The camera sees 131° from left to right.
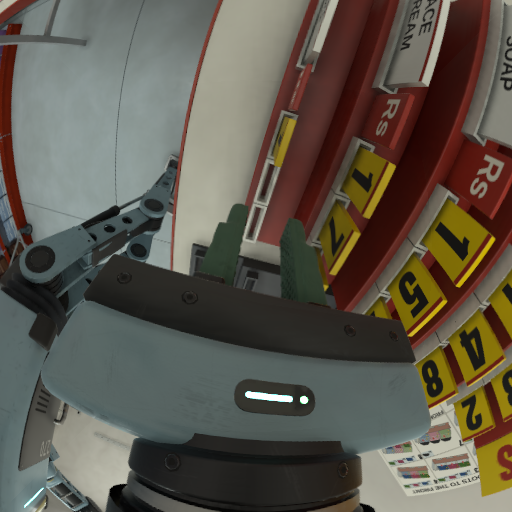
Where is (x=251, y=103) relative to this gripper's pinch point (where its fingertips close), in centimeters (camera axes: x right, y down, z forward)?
(-1.0, -11.7, 2.0)

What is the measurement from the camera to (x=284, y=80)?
0.14 meters

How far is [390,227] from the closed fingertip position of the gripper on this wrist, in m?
0.09

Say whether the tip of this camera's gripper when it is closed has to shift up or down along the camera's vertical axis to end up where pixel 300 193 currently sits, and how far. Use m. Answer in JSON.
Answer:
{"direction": "up", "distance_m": 0.038}

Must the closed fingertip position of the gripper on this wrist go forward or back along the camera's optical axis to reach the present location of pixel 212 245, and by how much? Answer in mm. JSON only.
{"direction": "back", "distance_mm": 50}

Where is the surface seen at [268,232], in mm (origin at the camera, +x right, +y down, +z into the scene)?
(13, -25, 235)

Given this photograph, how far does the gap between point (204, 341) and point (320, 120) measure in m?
0.19

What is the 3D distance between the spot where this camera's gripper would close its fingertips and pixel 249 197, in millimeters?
72

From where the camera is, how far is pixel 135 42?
1.955 ft

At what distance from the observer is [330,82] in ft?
0.46

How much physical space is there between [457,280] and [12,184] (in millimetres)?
2342

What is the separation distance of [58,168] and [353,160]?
169.0cm

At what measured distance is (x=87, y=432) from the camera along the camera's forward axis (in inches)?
94.19

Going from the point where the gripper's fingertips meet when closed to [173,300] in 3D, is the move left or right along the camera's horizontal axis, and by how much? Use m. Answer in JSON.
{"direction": "left", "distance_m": 0.028}

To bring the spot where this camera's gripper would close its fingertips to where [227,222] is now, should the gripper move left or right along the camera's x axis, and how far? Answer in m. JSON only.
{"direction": "left", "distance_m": 0.022}

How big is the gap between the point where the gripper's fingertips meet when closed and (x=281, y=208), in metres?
0.07

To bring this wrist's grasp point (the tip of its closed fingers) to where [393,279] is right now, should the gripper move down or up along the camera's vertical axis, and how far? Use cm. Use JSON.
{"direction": "down", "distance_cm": 3.9}

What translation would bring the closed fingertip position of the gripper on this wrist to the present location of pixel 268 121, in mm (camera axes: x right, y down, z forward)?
(5, -102, 30)

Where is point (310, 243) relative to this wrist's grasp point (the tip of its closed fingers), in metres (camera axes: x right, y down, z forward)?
(0.038, 0.012, 0.026)

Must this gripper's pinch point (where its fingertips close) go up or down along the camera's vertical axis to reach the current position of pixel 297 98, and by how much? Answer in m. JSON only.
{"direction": "up", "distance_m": 0.080}
